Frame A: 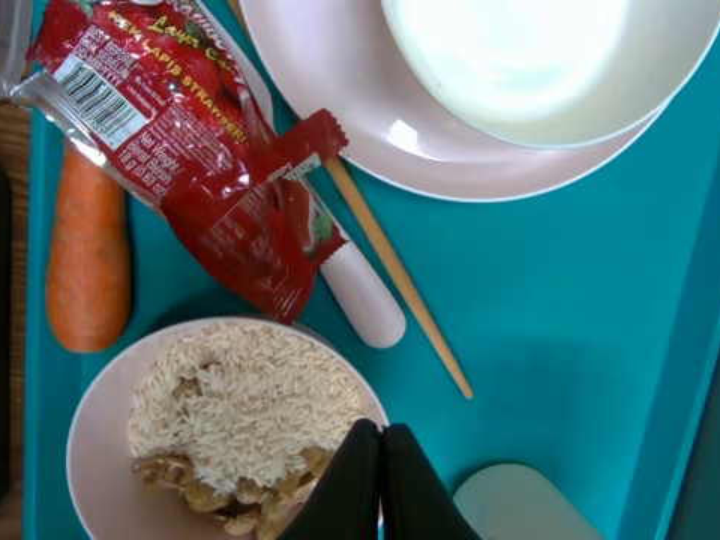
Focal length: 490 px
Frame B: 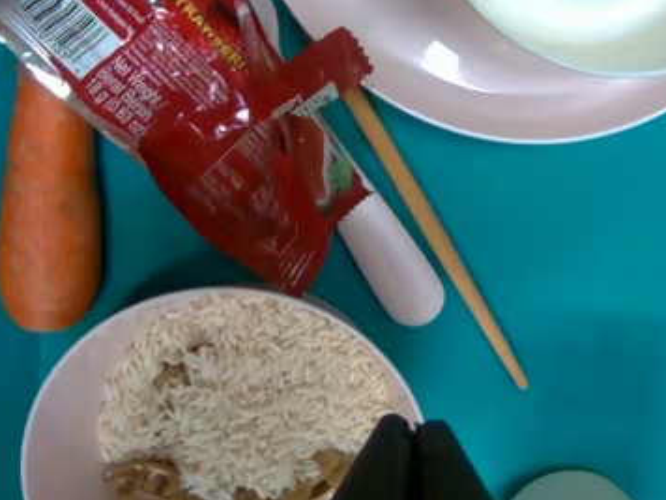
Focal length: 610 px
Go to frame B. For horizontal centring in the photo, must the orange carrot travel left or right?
right

